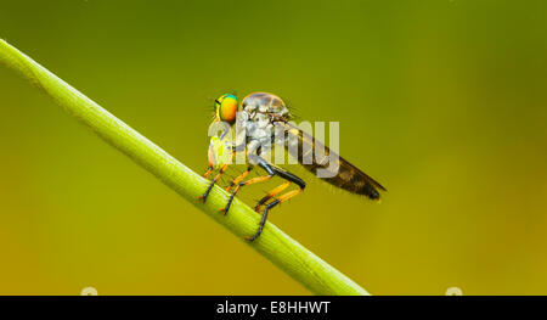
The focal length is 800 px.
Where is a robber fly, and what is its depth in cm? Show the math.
Location: (260, 132)
Endpoints: (214, 122), (377, 197)
Span in pixels = √((377 - 214)² + (197 - 122)²) = 179 px
Real span ≈ 1.5 cm
Depth = focal length · real span / span in pixels = 800 · 1.5 / 179 = 6.7 cm
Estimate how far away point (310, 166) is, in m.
0.069
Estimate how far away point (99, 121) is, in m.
0.043
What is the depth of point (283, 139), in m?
0.068
